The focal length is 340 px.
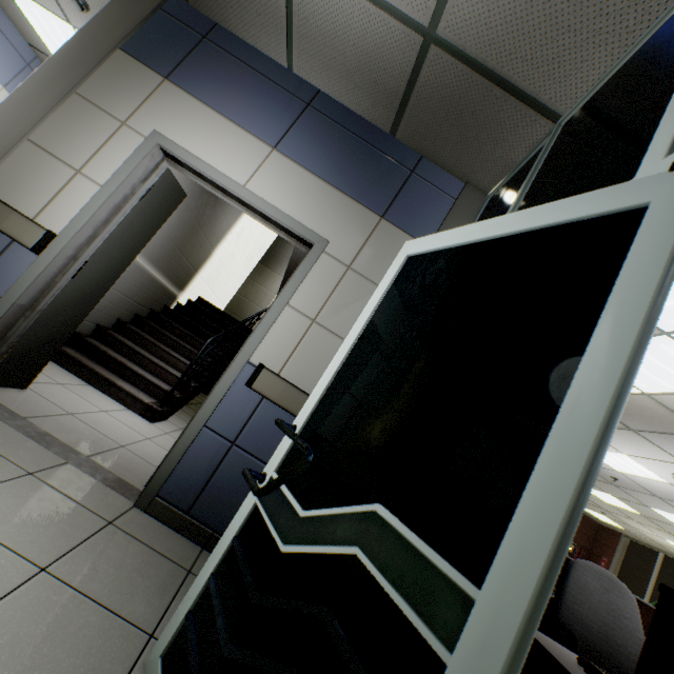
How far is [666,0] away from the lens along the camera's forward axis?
143 centimetres

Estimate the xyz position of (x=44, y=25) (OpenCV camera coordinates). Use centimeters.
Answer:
(-366, -390, 422)

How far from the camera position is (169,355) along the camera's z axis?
15.6ft

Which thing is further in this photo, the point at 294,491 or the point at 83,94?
the point at 83,94

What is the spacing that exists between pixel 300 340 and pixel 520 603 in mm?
2000

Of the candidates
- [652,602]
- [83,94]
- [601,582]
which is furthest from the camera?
[652,602]

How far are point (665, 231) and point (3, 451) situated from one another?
2897mm

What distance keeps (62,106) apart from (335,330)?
2605 millimetres

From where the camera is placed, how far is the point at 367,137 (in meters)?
2.77

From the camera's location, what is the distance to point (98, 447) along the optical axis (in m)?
2.53

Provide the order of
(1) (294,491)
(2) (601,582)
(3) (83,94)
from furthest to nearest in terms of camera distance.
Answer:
(3) (83,94) > (2) (601,582) > (1) (294,491)

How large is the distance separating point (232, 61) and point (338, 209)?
151 cm

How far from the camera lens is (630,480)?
7.09m

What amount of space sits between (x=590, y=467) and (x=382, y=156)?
9.08 ft

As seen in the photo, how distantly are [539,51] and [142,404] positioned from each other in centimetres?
445

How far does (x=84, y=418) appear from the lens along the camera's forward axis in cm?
285

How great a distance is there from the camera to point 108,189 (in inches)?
94.2

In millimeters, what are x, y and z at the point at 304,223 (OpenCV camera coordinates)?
(-245, -865, 2574)

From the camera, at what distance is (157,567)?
5.62ft

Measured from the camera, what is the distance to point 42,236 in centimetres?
227

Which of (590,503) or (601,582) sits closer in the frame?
(601,582)

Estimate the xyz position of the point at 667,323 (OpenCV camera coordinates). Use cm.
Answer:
(287, -11, 293)

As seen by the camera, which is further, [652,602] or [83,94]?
[652,602]
